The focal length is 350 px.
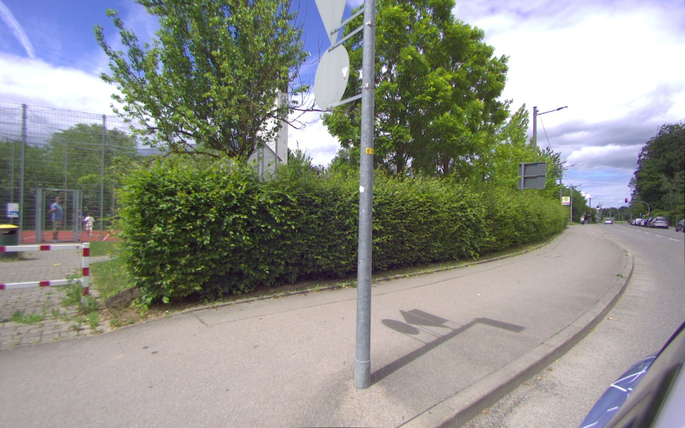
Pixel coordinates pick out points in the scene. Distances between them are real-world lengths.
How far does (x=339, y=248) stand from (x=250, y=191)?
198 centimetres

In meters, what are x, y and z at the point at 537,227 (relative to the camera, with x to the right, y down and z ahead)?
(8.98, 0.76, 15.97)

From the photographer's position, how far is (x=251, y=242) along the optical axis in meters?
5.49

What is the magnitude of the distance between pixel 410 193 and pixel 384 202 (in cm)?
84

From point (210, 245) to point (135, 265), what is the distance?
956 mm

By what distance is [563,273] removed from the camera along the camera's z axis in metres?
8.24

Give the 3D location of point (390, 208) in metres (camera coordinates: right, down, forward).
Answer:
(1.09, -0.03, 7.31)

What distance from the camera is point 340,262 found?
6.58 m

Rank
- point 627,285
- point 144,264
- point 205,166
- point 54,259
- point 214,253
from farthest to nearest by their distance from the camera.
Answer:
1. point 54,259
2. point 627,285
3. point 205,166
4. point 214,253
5. point 144,264

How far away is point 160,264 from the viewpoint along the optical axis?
4777 millimetres

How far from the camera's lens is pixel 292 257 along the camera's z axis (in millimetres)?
5983

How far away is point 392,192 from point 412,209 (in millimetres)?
1108

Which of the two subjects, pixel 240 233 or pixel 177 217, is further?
pixel 240 233

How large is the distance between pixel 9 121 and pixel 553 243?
79.4 feet

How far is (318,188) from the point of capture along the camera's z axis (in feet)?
20.0

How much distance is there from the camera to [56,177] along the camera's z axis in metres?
23.5

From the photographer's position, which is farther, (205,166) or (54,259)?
(54,259)

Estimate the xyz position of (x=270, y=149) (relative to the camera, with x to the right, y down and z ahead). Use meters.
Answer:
(-15.22, -12.99, 79.69)

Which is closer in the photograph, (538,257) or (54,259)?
(54,259)

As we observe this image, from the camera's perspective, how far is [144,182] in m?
4.69

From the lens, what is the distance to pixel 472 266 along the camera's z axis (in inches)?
344

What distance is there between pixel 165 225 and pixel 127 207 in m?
0.49

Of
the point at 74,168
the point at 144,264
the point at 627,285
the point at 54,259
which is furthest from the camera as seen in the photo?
the point at 74,168
